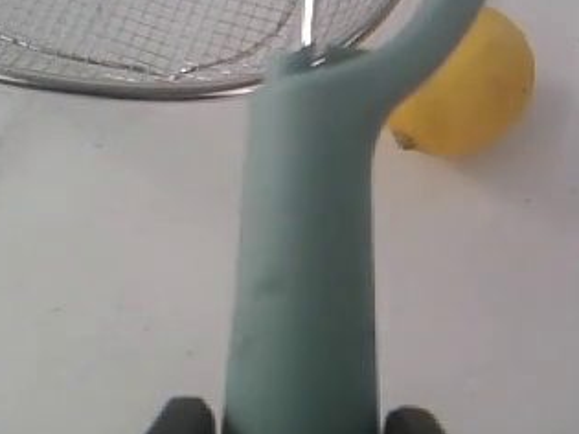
Prompt: distance from camera to the spot at pixel 460,94 in centimeters? Use a full sentence.
Response: The spot at pixel 460,94 is at a depth of 33.9cm.

Prompt: Along the viewing direction, how far away is the spot at pixel 45,337 in centimeters? Use a full sentence.
Response: The scene depth at the spot at pixel 45,337 is 34.9cm.

Prompt: dist the spot at pixel 407,365 to the spot at pixel 504,309 in centimeters? Reply in plain English.
Response: Straight-line distance, the spot at pixel 407,365 to the spot at pixel 504,309: 4.6cm.

Prompt: Please tell me the depth of the spot at pixel 81,206 as seen from the camera. (in centimeters) Use a full sentence.
Response: The z-distance from the camera to the spot at pixel 81,206 is 37.0cm.

